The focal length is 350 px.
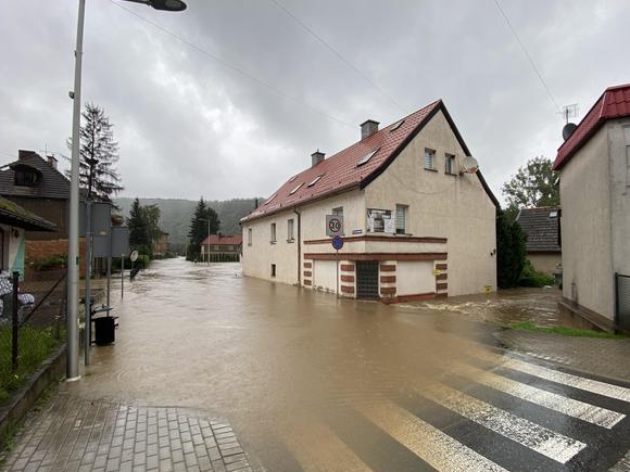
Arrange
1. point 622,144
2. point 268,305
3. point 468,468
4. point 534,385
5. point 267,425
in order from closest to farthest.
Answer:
point 468,468, point 267,425, point 534,385, point 622,144, point 268,305

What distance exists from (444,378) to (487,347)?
2.40 metres

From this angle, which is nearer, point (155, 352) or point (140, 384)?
point (140, 384)

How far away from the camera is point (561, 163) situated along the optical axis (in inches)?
511

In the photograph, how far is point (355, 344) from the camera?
7.62m

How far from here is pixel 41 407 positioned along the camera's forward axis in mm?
4435

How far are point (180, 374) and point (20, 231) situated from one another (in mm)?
13240

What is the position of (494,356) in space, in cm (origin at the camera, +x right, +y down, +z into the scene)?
(345, 232, 672)

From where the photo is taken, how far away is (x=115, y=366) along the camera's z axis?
20.2ft

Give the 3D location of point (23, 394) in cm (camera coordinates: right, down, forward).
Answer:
(-345, 188, 416)

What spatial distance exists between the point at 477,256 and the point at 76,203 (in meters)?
18.1

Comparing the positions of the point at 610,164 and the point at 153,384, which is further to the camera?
the point at 610,164

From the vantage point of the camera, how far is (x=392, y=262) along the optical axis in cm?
1488

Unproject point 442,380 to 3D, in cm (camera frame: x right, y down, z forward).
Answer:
(198, 224, 541)

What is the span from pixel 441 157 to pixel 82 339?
16.4 meters

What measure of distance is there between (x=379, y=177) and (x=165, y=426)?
13.0 metres

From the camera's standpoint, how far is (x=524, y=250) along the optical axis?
22109 millimetres

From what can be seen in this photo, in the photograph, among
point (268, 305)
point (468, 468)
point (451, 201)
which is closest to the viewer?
point (468, 468)

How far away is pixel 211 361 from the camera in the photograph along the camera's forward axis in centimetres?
640

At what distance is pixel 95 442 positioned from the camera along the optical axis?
11.9 ft

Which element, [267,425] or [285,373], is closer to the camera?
[267,425]

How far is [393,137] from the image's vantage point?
688 inches

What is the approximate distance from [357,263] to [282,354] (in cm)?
890
